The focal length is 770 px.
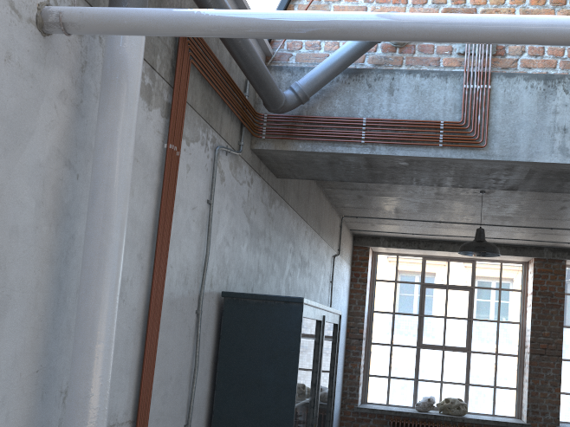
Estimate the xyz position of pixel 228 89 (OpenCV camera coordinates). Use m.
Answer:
(-0.37, -0.82, 5.11)

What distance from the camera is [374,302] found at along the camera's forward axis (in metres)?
14.6

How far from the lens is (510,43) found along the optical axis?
8.18 ft

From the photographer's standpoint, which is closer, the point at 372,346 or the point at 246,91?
the point at 246,91

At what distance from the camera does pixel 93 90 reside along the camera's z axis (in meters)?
3.22

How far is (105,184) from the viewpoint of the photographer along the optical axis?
2.87 m

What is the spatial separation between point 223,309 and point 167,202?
1.38 m

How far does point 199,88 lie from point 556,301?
1037 cm

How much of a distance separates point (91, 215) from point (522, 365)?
1237cm

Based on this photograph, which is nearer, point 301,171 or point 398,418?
point 301,171

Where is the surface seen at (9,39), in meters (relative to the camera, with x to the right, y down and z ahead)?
(-0.91, -0.57, 2.59)

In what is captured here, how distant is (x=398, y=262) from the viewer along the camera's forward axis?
576 inches

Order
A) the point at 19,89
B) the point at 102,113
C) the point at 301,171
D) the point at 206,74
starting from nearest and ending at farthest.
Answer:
the point at 19,89, the point at 102,113, the point at 206,74, the point at 301,171

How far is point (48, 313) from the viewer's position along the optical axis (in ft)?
9.65

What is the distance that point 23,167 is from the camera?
2718 millimetres

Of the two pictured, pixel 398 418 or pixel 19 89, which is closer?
pixel 19 89

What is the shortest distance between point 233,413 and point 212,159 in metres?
1.68

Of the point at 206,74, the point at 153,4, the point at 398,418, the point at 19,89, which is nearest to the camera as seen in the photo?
the point at 19,89

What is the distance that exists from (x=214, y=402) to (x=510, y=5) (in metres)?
3.66

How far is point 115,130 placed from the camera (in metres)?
2.91

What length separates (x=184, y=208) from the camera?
14.6 ft

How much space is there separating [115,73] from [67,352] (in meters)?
1.13

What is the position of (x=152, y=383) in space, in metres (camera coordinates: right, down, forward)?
(-0.69, 0.88, 3.97)
